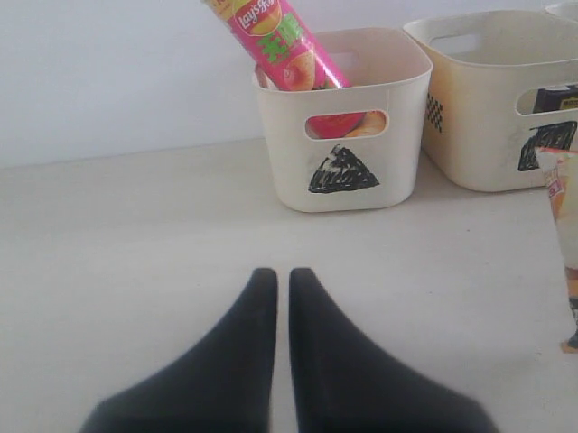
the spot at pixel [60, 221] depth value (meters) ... 0.528
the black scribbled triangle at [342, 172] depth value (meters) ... 0.446
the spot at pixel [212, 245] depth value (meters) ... 0.456
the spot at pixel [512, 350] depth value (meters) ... 0.315
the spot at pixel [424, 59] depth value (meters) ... 0.450
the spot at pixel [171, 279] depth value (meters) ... 0.419
